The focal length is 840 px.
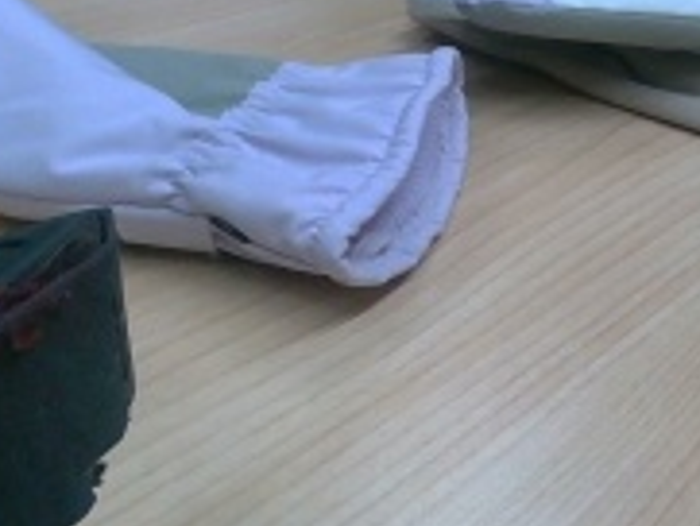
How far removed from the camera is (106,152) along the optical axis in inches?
9.39

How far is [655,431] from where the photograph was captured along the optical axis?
17.7 centimetres

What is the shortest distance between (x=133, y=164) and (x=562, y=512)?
14.3 centimetres

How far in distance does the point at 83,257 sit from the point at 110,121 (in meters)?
0.17

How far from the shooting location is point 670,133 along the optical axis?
0.29 m

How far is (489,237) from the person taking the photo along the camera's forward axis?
0.24 m

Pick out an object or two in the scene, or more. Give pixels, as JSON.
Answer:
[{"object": "grey palm", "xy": [175, 79]}]

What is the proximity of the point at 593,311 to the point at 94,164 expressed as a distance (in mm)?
139

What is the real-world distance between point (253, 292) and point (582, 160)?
0.12m

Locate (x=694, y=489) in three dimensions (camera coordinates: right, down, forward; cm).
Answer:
(6.9, 4.5, 16.3)

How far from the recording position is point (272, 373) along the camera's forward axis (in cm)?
20.0

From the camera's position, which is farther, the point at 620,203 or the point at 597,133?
the point at 597,133

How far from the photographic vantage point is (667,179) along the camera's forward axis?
10.42 inches

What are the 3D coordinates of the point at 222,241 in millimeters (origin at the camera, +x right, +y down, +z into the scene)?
(-33, -6, 226)

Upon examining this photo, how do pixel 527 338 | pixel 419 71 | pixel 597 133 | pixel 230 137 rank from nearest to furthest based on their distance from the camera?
pixel 527 338 < pixel 230 137 < pixel 419 71 < pixel 597 133

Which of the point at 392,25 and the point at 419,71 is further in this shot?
the point at 392,25

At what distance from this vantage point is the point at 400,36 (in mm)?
385

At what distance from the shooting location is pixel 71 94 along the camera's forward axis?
0.810ft
